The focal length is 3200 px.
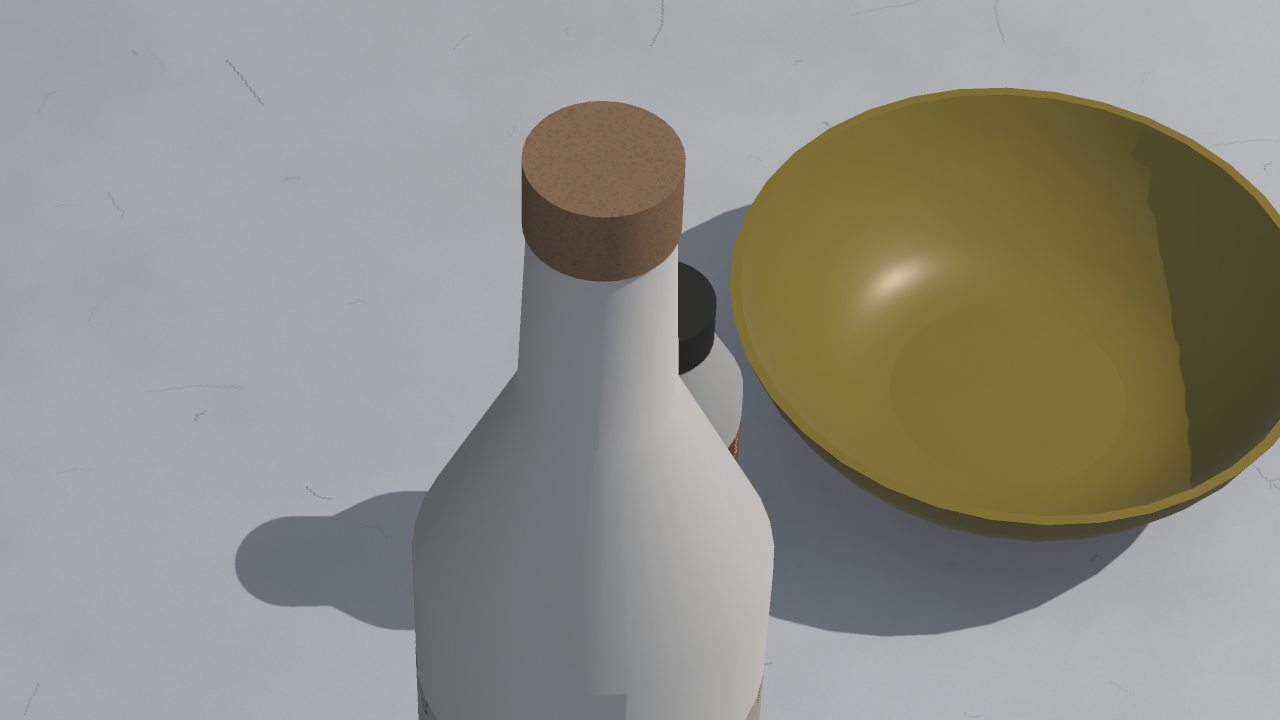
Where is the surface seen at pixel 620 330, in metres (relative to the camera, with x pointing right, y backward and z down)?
(-0.004, -0.599, -0.006)

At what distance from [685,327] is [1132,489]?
0.17m

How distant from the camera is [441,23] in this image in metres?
1.05

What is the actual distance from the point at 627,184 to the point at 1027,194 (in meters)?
0.41

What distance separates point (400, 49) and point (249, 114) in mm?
56

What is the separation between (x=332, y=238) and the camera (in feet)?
3.22

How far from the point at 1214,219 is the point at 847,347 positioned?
115mm

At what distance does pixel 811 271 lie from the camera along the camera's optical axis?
0.95 metres

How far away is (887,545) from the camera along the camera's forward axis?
910mm

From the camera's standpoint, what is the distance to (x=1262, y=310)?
0.93m

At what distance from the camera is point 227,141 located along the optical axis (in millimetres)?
1009

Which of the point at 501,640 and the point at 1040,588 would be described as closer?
the point at 501,640

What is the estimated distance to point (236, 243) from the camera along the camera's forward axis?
98.0cm

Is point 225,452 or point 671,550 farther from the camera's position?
point 225,452

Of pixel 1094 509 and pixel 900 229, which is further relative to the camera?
pixel 900 229

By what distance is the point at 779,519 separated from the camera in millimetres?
915

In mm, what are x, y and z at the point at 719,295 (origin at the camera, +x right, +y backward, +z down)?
(24, -971, -20)
